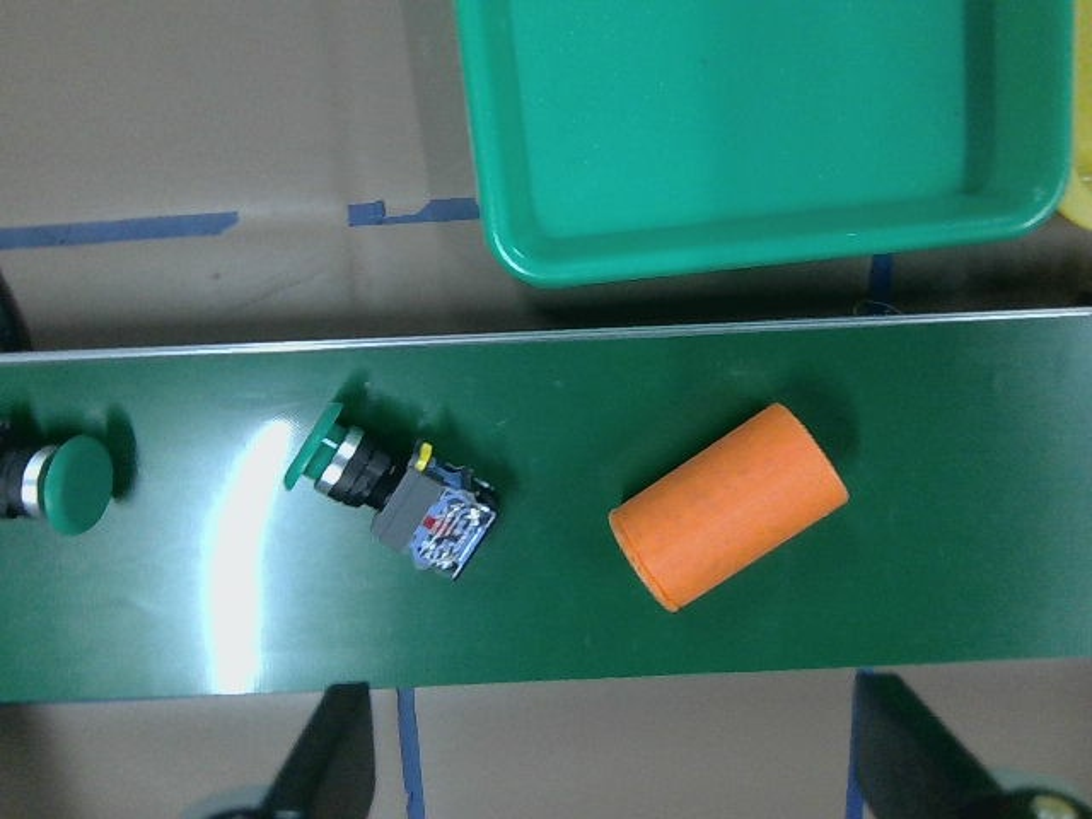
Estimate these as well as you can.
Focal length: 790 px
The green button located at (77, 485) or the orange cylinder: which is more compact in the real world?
The green button

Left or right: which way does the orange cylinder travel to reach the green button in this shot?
Left

